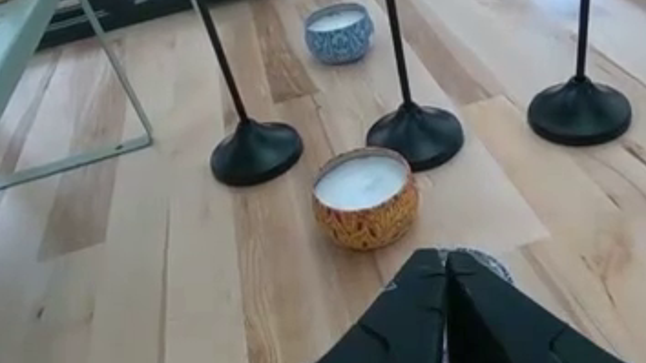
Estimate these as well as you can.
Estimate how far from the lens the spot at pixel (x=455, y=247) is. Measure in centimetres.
32.5cm
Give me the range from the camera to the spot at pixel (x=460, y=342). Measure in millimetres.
85mm
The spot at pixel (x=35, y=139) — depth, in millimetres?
548mm
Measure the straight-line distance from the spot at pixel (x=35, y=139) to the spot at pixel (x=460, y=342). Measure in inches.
21.2in
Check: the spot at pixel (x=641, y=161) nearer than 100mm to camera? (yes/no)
no
